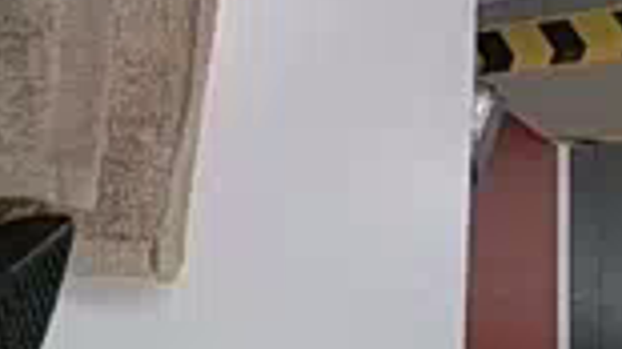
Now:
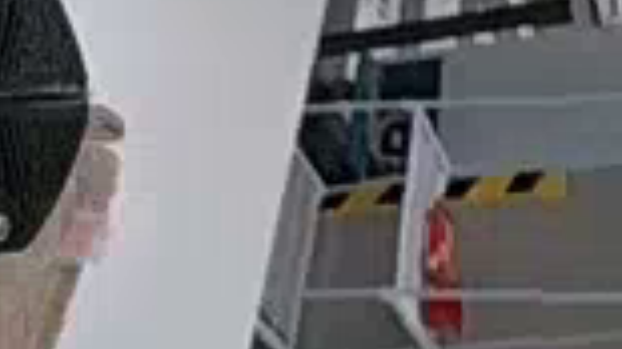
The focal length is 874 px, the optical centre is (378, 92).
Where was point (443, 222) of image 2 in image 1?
out of view
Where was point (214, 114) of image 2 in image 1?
out of view
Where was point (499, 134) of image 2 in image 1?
out of view
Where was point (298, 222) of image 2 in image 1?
out of view
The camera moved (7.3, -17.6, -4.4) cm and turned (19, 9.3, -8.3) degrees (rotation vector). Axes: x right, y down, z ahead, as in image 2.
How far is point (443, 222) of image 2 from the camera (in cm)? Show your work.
In image 1: out of view, so can't triangulate
Estimated depth ≈ 216.6 cm
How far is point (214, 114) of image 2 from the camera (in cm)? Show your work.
In image 1: out of view, so can't triangulate
Estimated depth ≈ 56.4 cm
